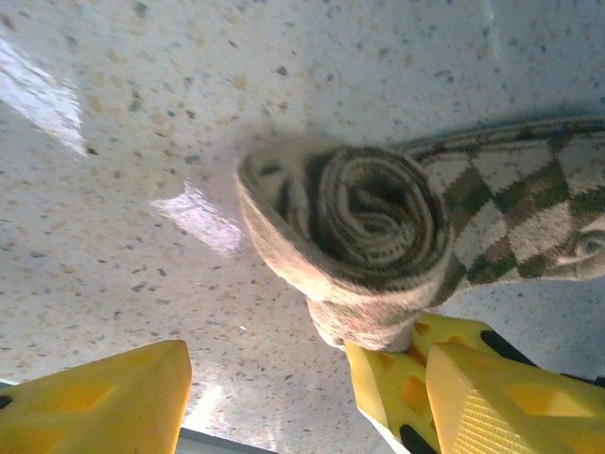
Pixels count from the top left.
> Is the surface at (x=206, y=102) at less than 200 mm from the camera?
Yep
> What is the direct line distance between the surface at (x=512, y=321) and the surface at (x=232, y=428)?
Around 182 mm
> i need the depth for the surface at (x=232, y=428)
Around 213 mm
